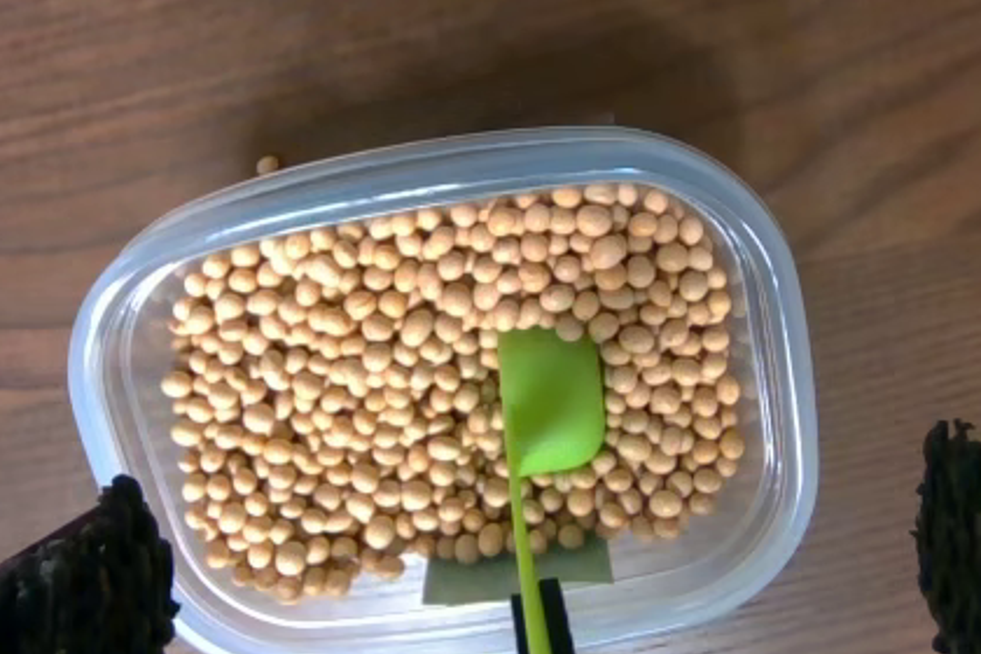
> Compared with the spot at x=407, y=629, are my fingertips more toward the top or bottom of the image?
Top.
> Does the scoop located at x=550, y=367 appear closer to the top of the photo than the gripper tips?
Yes.
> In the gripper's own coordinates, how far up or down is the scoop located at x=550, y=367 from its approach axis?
1.0 inches down.
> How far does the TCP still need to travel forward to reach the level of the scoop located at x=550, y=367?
3.0 inches.
